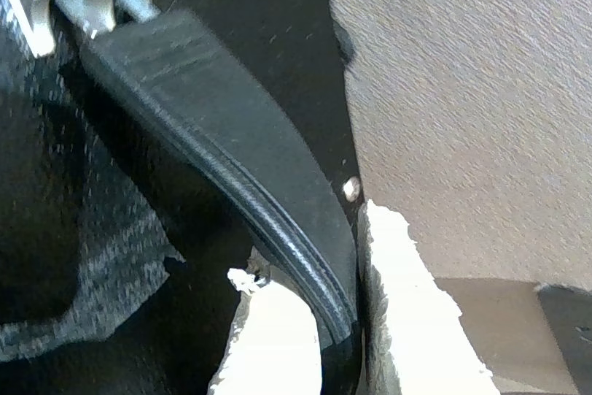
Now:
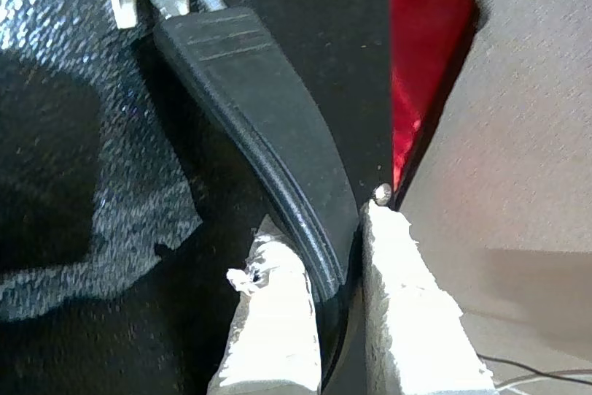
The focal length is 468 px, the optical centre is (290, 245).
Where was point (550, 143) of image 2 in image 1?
[431, 173]
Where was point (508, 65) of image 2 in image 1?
[376, 99]
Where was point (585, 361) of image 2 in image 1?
[511, 384]
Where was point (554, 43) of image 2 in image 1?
[412, 77]
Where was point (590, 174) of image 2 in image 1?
[473, 202]
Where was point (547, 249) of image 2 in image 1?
[453, 276]
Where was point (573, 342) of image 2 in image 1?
[496, 365]
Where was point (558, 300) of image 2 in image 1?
[474, 325]
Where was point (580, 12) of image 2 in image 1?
[428, 47]
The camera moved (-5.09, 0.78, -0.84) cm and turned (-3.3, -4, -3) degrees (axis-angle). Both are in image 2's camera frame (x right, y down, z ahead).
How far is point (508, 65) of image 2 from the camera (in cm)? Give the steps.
Same point in image 1: (376, 99)
Lens distortion: small
Corrected for the turn = (376, 99) rotated by (3.3, 4, 3) degrees = (421, 72)
Disparity in x = 421 - 508 = -87 px
Pixels from centre = 421 - 290 = 131 px
Depth = (focal length * move right - pixels from centre * move ahead) / disparity = (468 * (-5.09) - 131 * (-0.84)) / (-87) = (-2382.12 - (-110.04)) / (-87) = -2272.08 / (-87) = 26.1 cm
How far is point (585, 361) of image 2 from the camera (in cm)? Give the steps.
Same point in image 1: (511, 384)
Lens distortion: too large to triangulate
Estimated depth: about 46.3 cm
